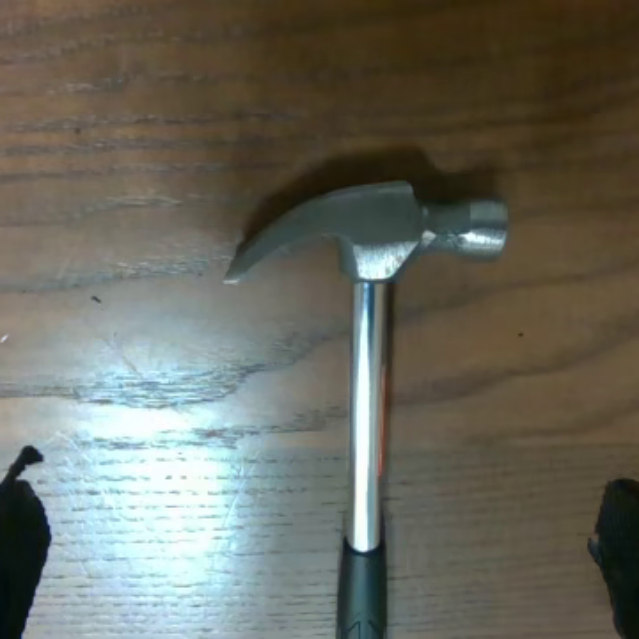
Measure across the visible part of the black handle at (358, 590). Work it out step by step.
Real size ~ 1.4 cm
Endpoints: (339, 590), (386, 590)
Size in pixels = 386 - 339 = 47 px
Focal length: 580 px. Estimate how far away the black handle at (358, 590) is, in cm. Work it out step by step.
Distance from the camera = focal length * real size / size in pixels = 580 * 1.4 / 47 = 17.3 cm
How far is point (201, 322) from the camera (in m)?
0.155
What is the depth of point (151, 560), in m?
0.179
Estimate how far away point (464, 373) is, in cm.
15.9
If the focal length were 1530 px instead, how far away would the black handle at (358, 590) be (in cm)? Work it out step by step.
Distance from the camera = focal length * real size / size in pixels = 1530 * 1.4 / 47 = 45.6 cm
